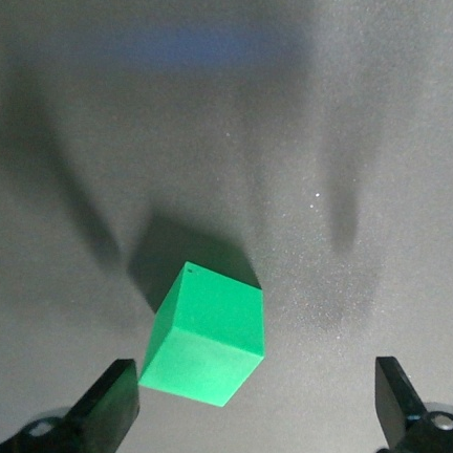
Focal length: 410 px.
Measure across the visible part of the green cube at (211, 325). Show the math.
Actual size ≈ 4.6 cm
Endpoints: (192, 399), (225, 277)
Size in pixels = sqrt((225 - 192)^2 + (399 - 277)^2) = 126 px
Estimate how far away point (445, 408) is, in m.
0.23
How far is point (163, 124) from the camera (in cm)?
12.4
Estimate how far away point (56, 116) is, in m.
0.12
